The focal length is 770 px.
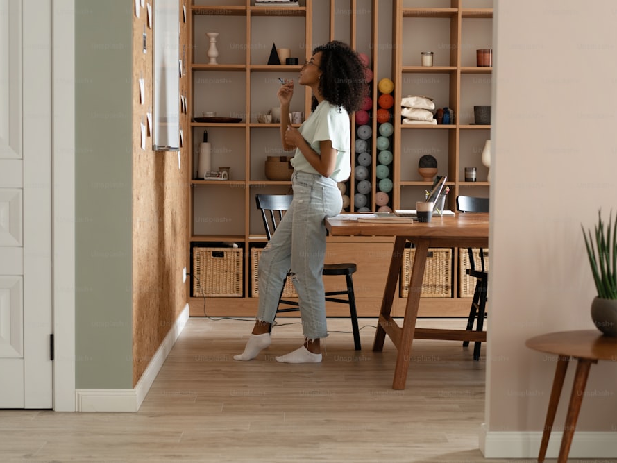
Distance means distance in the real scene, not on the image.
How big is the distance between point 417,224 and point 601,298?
1.07m

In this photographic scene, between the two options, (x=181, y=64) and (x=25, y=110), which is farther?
(x=181, y=64)

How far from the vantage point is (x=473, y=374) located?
3.72 meters

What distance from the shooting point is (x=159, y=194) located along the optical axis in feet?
12.6

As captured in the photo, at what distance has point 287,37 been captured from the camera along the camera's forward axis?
5.45 m

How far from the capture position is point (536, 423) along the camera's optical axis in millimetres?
2606

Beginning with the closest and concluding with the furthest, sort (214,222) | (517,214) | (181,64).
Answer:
(517,214) → (181,64) → (214,222)

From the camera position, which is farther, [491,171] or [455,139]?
[455,139]

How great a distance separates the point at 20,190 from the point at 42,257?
270mm

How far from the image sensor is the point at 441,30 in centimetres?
549

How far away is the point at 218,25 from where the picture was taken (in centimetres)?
541

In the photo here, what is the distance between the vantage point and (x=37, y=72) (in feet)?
9.55

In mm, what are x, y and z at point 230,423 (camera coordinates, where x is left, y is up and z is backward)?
(294, -726, -2928)

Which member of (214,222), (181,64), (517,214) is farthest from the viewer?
(214,222)

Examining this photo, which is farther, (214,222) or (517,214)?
(214,222)

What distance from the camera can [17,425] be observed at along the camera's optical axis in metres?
2.86

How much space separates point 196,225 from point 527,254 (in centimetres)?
334

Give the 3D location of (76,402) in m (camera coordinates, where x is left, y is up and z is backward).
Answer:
(0.91, -0.67, -3.04)

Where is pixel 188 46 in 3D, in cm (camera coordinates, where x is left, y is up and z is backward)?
(80, 124, -518)

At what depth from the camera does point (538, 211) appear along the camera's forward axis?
256cm

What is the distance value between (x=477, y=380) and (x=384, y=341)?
90 centimetres

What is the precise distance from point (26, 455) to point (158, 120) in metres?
1.60

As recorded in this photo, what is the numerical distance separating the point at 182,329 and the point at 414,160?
207cm
